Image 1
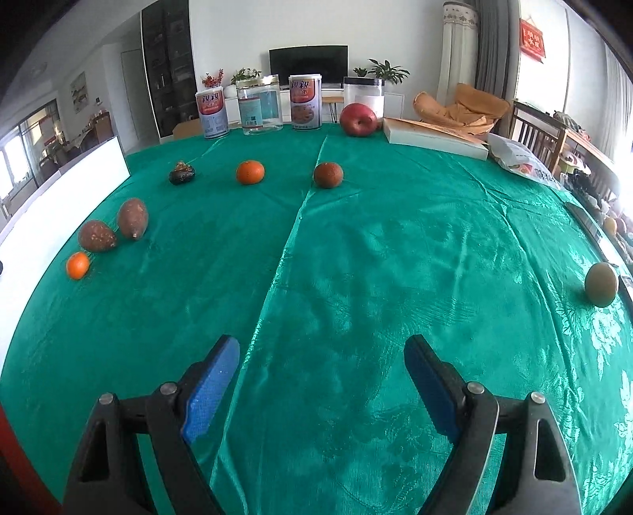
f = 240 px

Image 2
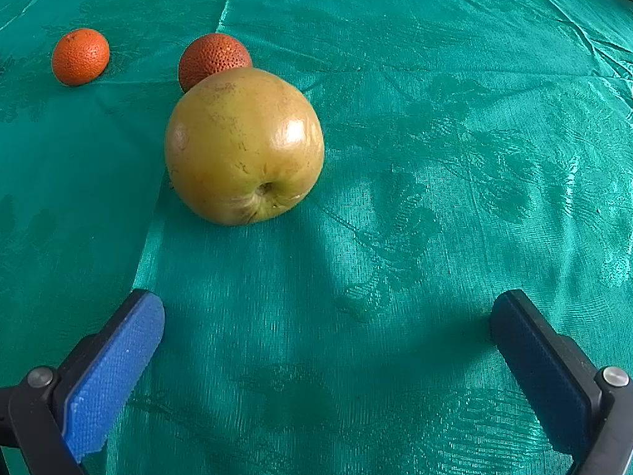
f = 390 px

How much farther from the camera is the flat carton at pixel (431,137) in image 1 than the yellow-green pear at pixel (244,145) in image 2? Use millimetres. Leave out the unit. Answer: 252
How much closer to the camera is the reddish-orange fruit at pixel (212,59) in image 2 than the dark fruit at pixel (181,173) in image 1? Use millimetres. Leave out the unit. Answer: 139
